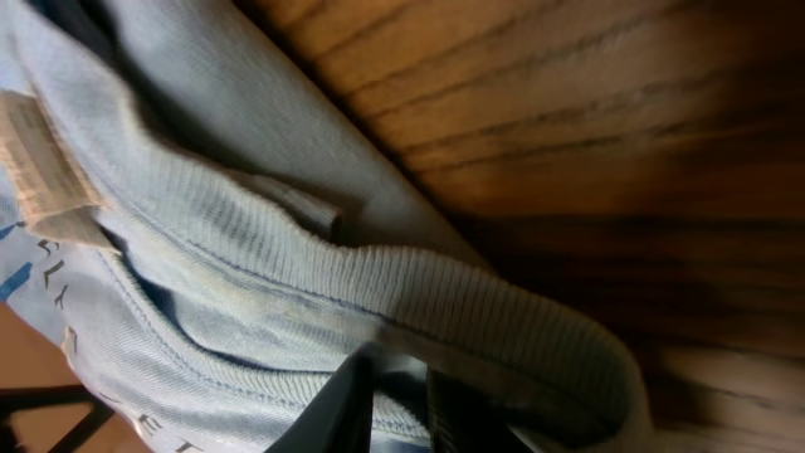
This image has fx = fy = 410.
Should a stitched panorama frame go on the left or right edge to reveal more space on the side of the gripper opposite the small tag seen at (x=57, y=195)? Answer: right
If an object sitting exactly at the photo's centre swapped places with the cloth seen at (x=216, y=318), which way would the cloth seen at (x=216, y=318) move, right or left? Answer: right
